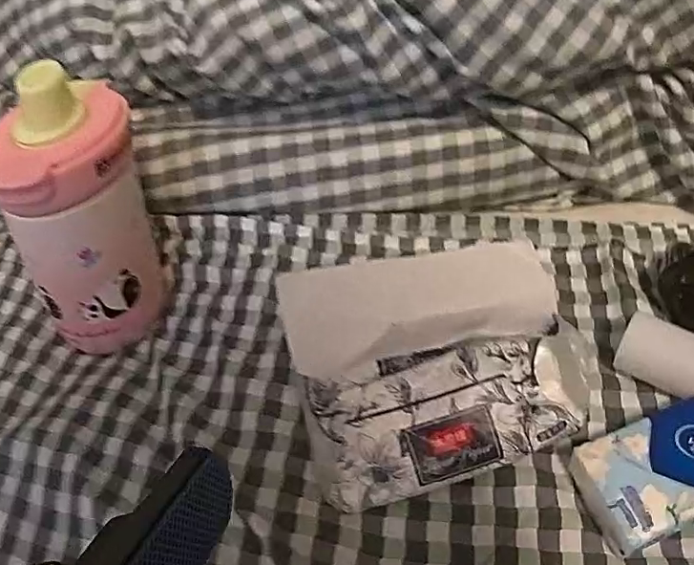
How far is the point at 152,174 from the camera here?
365 mm

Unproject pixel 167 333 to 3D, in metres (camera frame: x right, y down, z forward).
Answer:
(-0.107, 0.029, 0.337)

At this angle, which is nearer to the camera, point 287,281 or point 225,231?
point 287,281

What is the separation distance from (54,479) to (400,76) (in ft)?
0.918

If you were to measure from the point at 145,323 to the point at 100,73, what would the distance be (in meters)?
0.161

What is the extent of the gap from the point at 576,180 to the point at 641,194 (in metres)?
0.050

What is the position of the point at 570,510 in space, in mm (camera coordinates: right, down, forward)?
(91, 97, 224)

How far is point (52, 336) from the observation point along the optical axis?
33.8 centimetres

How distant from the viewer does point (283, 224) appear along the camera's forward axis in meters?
0.374

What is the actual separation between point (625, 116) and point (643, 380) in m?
0.183

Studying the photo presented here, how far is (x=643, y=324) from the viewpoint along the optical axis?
258 millimetres

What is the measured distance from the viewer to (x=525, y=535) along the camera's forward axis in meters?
0.220

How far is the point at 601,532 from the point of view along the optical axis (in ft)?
0.702

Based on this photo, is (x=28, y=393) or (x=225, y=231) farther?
(x=225, y=231)

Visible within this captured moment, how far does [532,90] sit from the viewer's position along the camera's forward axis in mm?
323

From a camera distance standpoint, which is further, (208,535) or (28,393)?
(28,393)

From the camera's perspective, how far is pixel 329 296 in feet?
0.760

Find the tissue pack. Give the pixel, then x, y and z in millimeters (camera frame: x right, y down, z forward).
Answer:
(437, 398), at (37, 49, 243)
